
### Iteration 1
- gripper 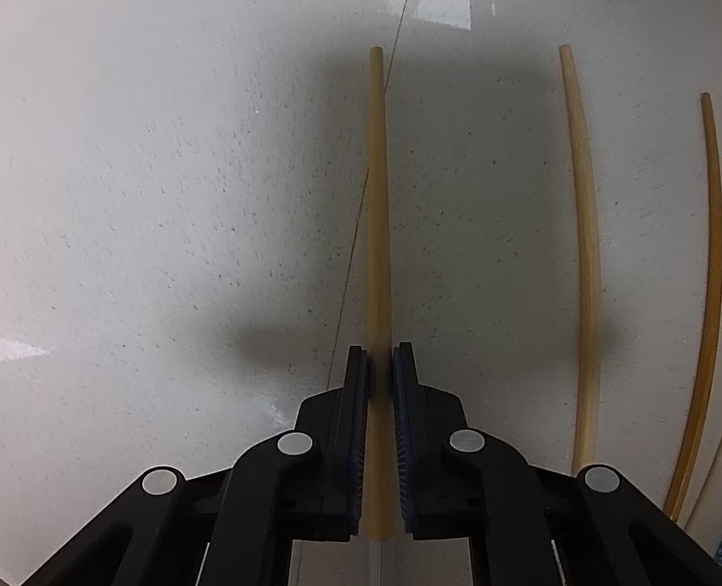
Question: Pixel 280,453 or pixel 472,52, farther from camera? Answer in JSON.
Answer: {"estimate": "pixel 472,52"}

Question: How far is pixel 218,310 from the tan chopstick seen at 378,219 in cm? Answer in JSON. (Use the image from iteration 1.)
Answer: {"estimate_cm": 5.7}


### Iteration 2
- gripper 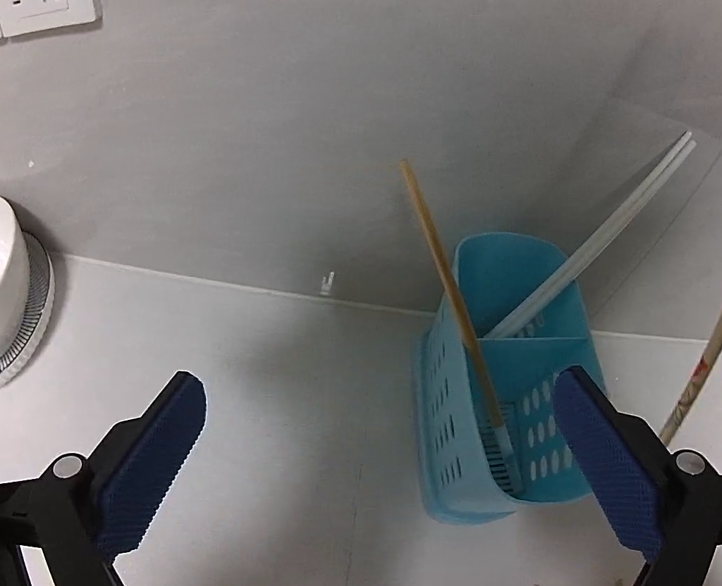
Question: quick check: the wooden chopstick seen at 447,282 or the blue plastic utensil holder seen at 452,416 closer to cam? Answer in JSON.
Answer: {"estimate": "wooden chopstick"}

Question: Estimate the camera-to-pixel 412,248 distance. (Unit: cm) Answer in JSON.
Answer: {"estimate_cm": 30.4}

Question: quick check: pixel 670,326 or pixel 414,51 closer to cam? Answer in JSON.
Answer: {"estimate": "pixel 414,51"}


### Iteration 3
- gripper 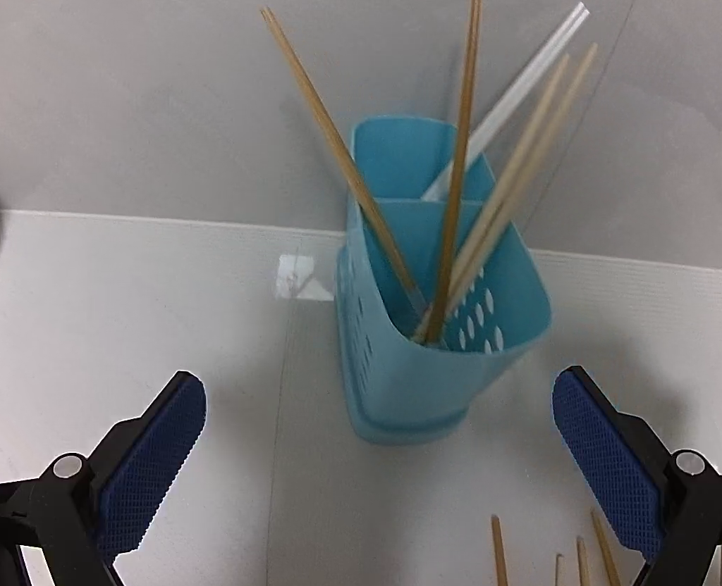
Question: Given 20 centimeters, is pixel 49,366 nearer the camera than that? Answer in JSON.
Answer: {"estimate": false}

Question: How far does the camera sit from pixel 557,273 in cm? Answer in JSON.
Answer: {"estimate_cm": 37.1}

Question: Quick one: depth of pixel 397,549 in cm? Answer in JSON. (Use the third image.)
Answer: {"estimate_cm": 22.9}


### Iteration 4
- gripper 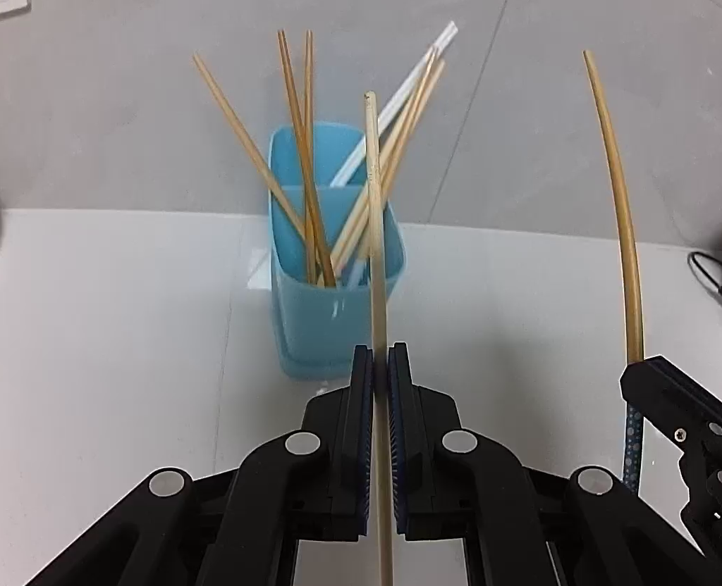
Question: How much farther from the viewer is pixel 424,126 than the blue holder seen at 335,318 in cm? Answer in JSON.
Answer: {"estimate_cm": 8.4}

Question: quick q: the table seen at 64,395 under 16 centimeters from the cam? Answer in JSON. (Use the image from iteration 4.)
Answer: {"estimate": false}

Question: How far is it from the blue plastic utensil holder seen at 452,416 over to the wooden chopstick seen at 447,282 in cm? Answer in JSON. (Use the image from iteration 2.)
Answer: {"estimate_cm": 8.6}

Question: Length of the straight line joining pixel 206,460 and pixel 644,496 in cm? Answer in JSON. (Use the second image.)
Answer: {"estimate_cm": 29.1}

